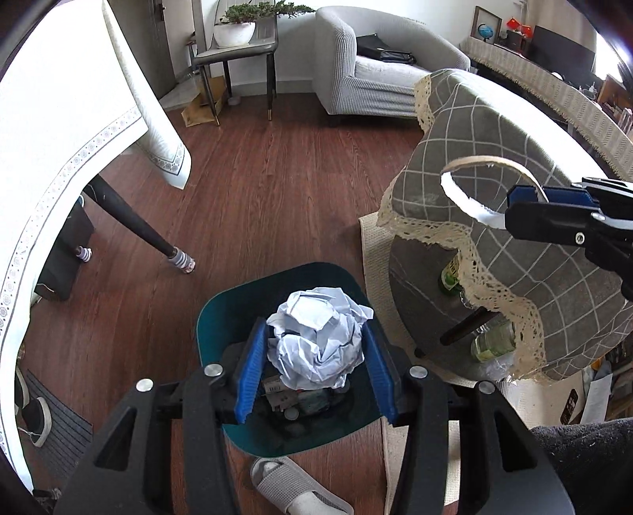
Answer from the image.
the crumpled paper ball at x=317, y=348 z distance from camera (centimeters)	10.2
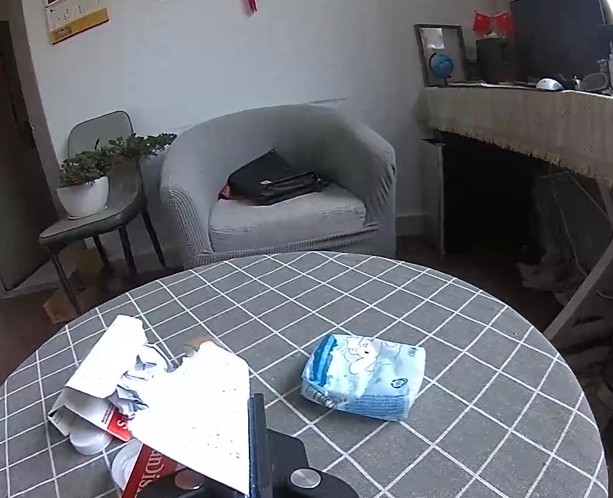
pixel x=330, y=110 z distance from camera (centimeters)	140.3
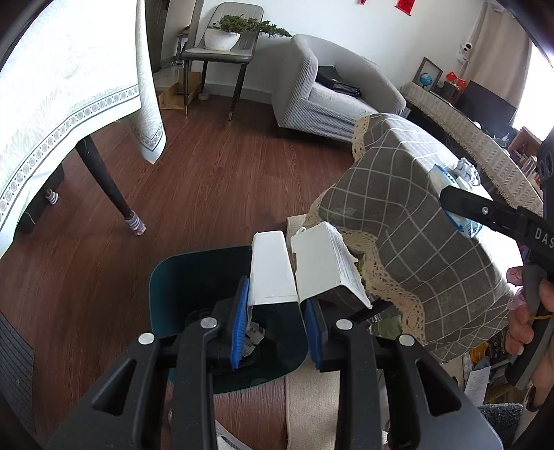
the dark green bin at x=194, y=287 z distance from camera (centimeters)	41.7
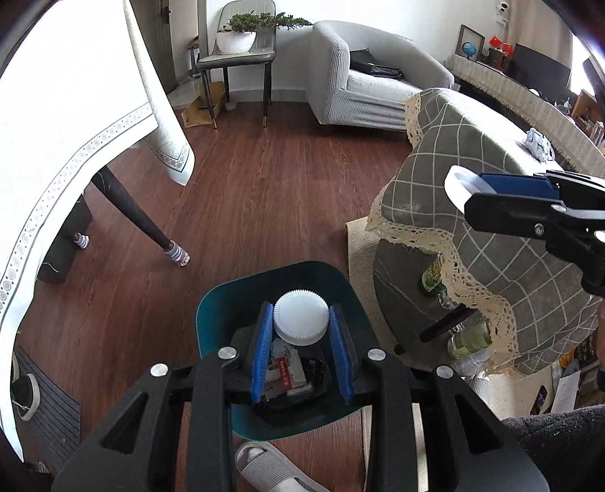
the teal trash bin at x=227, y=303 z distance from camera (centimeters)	34.4
